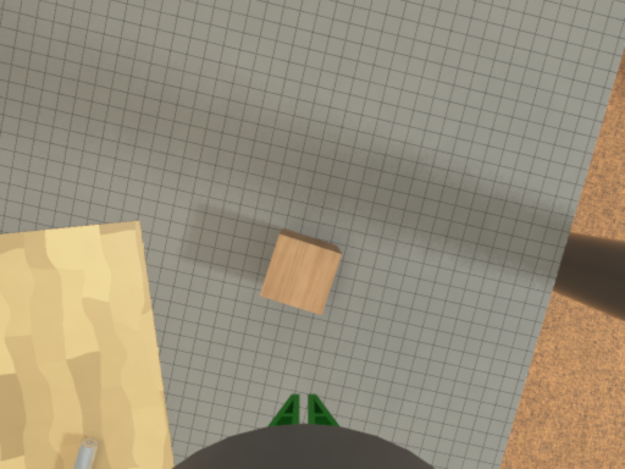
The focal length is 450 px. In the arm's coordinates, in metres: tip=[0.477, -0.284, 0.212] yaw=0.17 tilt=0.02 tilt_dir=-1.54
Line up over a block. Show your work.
Block: at (300, 271)
Spot straight below the gripper: (305, 279)
Offset right in the image ≈ -0.003 m
Offset up in the image ≈ 0.006 m
Image right, in the arm's axes = (cos(yaw), sin(yaw)) = (cos(0.17), sin(0.17)) = (0.986, 0.169)
Image up, in the arm's axes = (-sin(yaw), cos(yaw)) = (-0.169, 0.986)
Move = offset right * image right + offset up * image up = -0.003 * (0.986, 0.169) + 0.006 * (-0.169, 0.986) = (-0.004, 0.005) m
Goal = tip + move = (0.477, -0.284) + (-0.004, 0.005) = (0.473, -0.279) m
Length of the move = sqrt((-0.004)^2 + 0.005^2) = 0.006 m
Lined up before the move (within 0.02 m)? 0.006 < 0.02, so yes
